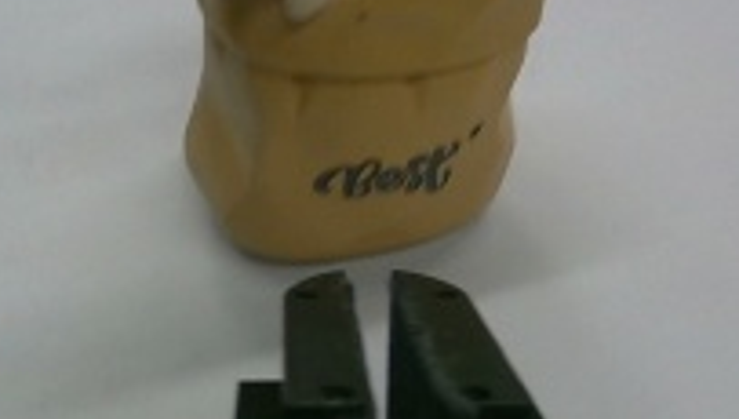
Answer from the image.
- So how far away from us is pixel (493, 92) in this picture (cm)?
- 18.0 cm, roughly.
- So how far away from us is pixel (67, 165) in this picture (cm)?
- 22.7 cm, roughly.
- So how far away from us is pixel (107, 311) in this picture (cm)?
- 19.1 cm, roughly.
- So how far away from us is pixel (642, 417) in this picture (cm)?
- 18.0 cm, roughly.
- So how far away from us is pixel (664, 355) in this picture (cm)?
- 19.2 cm, roughly.
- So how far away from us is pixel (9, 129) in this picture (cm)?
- 23.7 cm, roughly.
